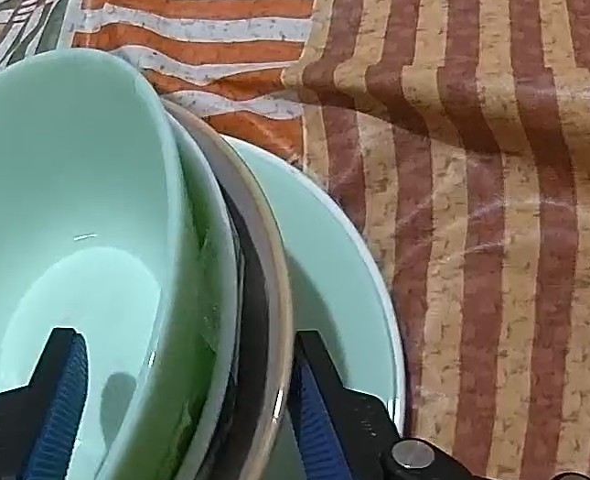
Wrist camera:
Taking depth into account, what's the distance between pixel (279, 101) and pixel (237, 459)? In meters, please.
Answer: Close to 0.141 m.
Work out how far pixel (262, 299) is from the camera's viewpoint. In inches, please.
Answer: Estimated at 4.2 in.
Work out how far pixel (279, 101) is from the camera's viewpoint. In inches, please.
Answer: Roughly 8.0 in from the viewpoint.
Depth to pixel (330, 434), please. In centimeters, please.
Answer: Maybe 8.8 cm.
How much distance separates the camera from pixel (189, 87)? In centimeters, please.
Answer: Roughly 21.4 cm.
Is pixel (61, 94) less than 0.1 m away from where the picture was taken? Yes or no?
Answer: No
